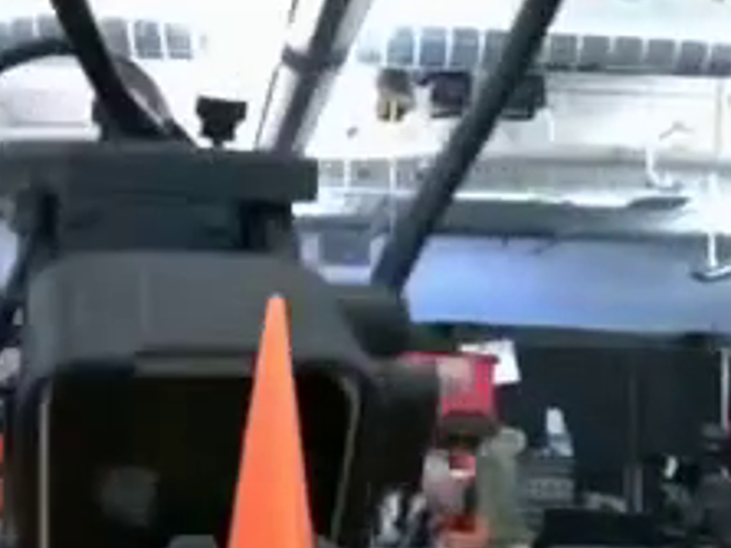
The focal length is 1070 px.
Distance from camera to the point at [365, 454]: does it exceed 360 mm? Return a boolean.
false
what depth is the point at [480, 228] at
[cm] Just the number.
505.8
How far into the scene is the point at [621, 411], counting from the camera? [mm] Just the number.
4974
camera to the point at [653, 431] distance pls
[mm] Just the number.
4982
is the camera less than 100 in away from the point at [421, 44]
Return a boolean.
false
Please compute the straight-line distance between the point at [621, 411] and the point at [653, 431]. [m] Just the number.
0.166
